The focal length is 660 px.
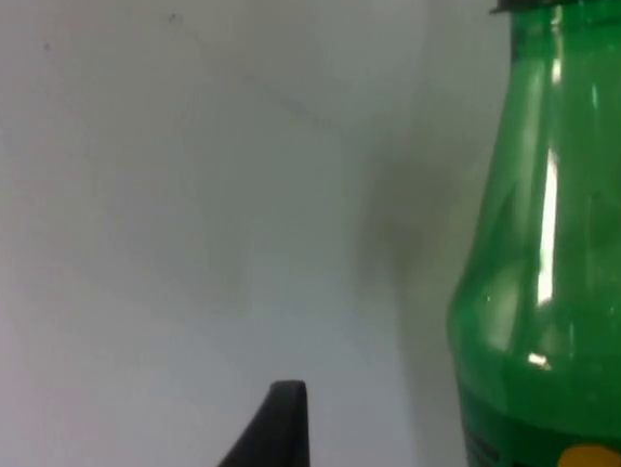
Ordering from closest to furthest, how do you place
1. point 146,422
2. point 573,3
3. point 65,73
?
1. point 573,3
2. point 65,73
3. point 146,422

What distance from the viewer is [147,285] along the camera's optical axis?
0.501 feet

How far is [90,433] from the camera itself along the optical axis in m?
0.160

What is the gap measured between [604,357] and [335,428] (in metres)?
0.076

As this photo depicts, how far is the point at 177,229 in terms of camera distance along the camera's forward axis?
150 millimetres

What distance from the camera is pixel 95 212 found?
0.485 feet

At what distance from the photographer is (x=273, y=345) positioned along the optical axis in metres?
0.160

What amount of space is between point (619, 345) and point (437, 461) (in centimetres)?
7.6

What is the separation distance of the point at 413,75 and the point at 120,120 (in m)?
0.064

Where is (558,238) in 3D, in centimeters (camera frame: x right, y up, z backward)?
(4.5, -0.1, -11.9)

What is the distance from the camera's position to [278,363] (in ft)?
0.528

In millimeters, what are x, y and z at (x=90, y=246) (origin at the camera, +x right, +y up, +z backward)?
(-49, -3, -149)

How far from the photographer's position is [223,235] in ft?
0.498

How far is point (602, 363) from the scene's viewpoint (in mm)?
111

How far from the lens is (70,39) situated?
0.139m

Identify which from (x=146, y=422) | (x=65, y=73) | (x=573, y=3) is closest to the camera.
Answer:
(x=573, y=3)

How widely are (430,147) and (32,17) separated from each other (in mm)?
88

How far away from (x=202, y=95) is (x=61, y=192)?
37 millimetres

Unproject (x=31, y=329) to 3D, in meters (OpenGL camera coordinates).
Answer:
(-0.063, -0.022, -0.152)

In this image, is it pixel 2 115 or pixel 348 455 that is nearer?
pixel 2 115

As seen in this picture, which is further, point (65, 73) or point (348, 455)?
point (348, 455)

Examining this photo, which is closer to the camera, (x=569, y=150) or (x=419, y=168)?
(x=569, y=150)
